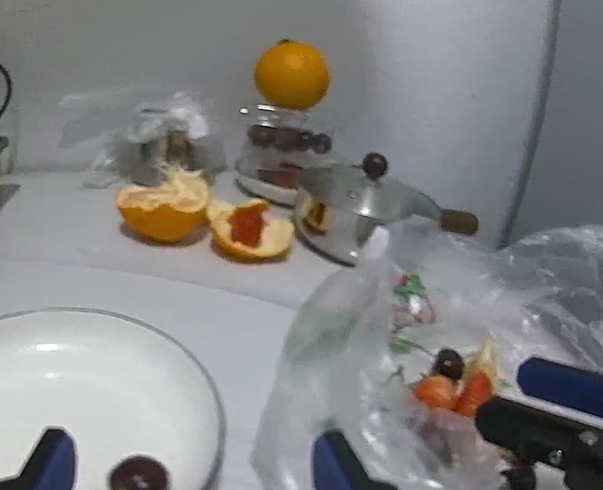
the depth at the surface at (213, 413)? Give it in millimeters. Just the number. 219
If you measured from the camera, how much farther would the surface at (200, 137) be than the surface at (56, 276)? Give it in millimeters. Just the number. 200
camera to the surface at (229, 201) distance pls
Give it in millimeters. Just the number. 599
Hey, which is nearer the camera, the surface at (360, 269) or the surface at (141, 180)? surface at (360, 269)
